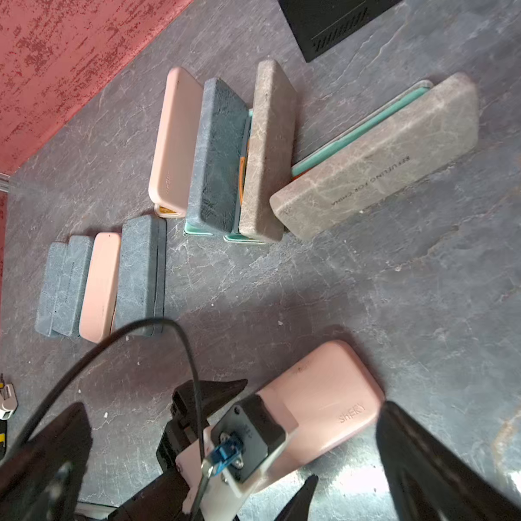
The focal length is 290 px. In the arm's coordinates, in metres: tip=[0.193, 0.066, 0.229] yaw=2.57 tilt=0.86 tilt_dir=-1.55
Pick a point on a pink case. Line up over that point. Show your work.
Pink case: at (100, 288)
Going straight down, the gripper lands at: (355, 362)
Offset right in the image ≈ -0.373 m
Offset up in the image ≈ 0.080 m
Image right, in the arm's axes = (cos(yaw), sin(yaw)) = (cos(2.57), sin(2.57)) = (-0.841, 0.541)
Image up, in the arm's axes = (-sin(yaw), cos(yaw)) = (-0.541, -0.841)
Move = offset right * image right + offset up * image up = -0.373 * (-0.841, 0.541) + 0.080 * (-0.541, -0.841) = (0.270, -0.269) m
New position = tip + move = (0.193, 0.066) + (0.270, -0.269) = (0.463, -0.203) m
Length of the move = sqrt(0.270^2 + (-0.269)^2) = 0.381 m
Lined up before moving (within 0.02 m)? 0.381 >= 0.02, so no
